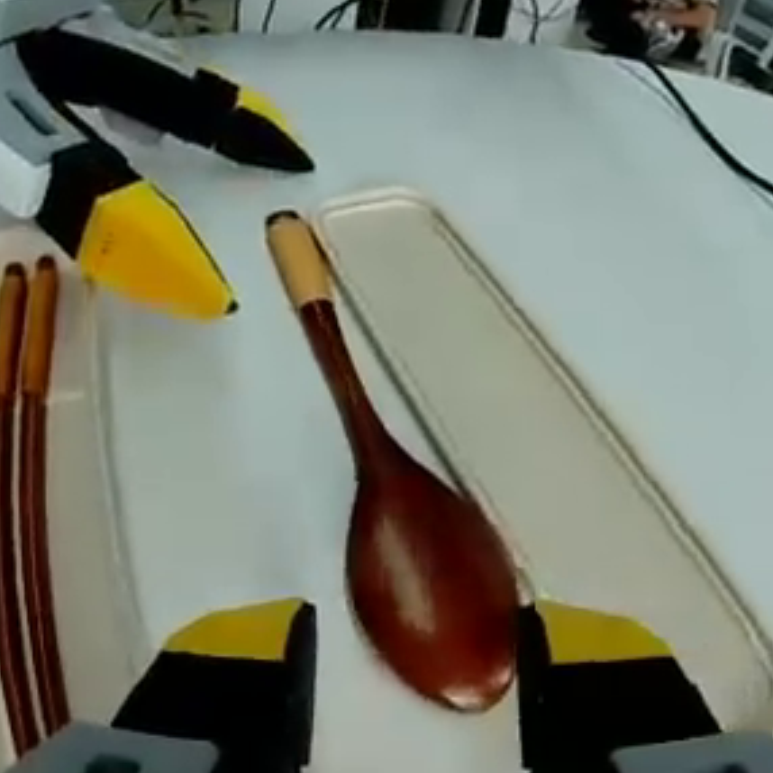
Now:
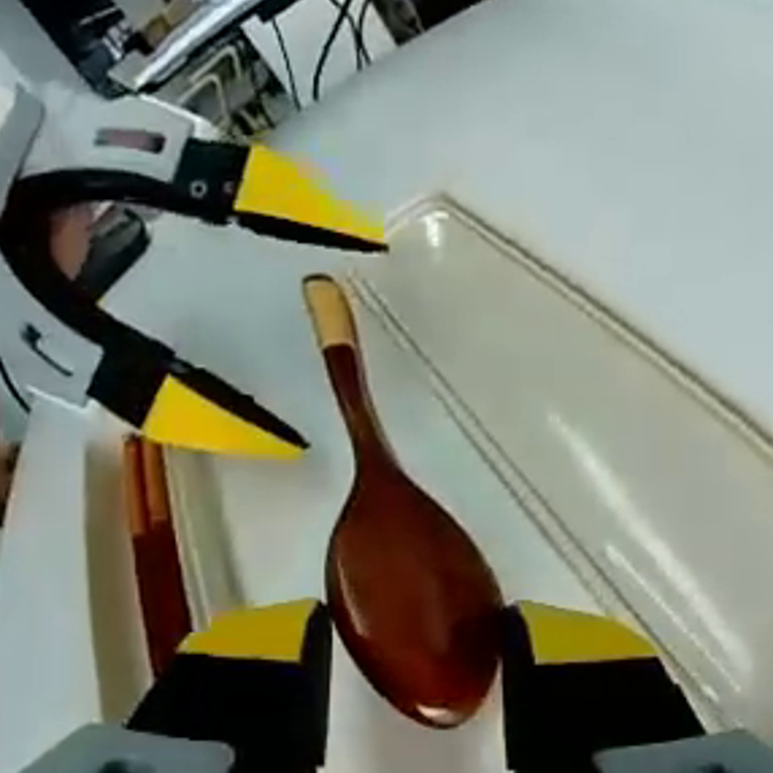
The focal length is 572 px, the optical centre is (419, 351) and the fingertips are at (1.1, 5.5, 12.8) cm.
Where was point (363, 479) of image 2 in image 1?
[374, 463]
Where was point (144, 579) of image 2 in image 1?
out of view
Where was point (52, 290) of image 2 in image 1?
[65, 72]
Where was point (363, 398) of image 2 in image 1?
[353, 372]
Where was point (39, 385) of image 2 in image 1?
out of view
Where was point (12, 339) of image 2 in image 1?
out of view
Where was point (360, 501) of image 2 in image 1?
[378, 486]
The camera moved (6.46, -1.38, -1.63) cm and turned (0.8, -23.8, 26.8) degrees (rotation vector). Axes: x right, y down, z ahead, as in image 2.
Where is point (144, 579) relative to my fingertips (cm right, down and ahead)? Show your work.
Match in image 1: out of view, so can't triangulate
Depth ≈ 17.9 cm
Right of the camera ≈ -10.0 cm
Down from the camera ≈ 8.3 cm
From the fingertips = (right, down, depth) − fingertips = (-10.0, 8.3, 17.9) − (1.1, 5.5, 12.8) = (-11.1, 2.8, 5.1) cm
Is that point where the fingertips would close? no
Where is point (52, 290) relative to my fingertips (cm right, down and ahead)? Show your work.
Match in image 1: (65, 72)
Lens distortion: noticeable, but triangulation still works here
Without the rotation = (65, 72) rotated by (-0.8, 23.8, -26.8) degrees = (266, 235)
Shift in x = 266 − 52 = 214 px
Pixels from centre = 266 − 419 = -153 px
Depth = (focal length × move right − pixels from centre × move ahead) ÷ shift = (572 × 6.46 − (-153) × (-1.63)) ÷ 214 = (3695.12 − 249.39) ÷ 214 = 3445.73 ÷ 214 = 16.1 cm
Right of the camera ≈ -12.2 cm
Down from the camera ≈ -2.0 cm
From the fingertips = (right, down, depth) − fingertips = (-12.2, -2.0, 16.1) − (1.1, 5.5, 12.8) = (-13.3, -7.5, 3.3) cm
Is that point where the fingertips would close? no
